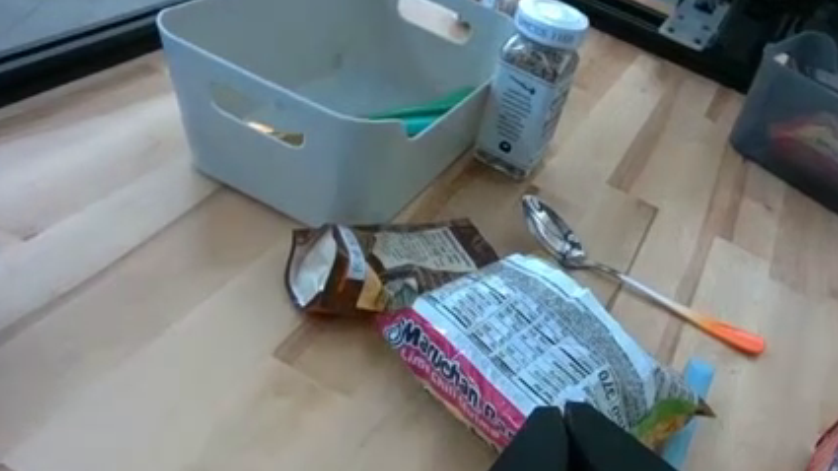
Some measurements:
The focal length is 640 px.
Q1. If you want to line up with the white bin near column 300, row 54, is it a left or a right move? Reply in plain English.
A1. From what I can see, left.

Q2. From the wrist camera view, how far is the spice jar near column 537, row 67 from the fingertips? Reply in plain English.
A2. I estimate 32.8 cm.

Q3. Give the along-axis distance from the fingertip plane to the white bin. Reply in plain English.
A3. Around 37.4 cm to go.

Q4. Give the up/down error between the gripper's forward axis and the white bin, measured in the wrist camera view. Reply in plain English.
A4. A correction of 7.8 cm up.

